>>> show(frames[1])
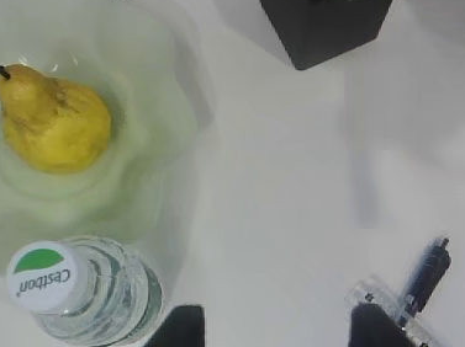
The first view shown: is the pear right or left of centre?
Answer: left
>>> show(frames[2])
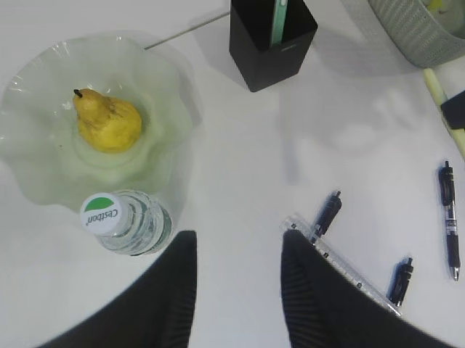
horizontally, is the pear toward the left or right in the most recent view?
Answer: left
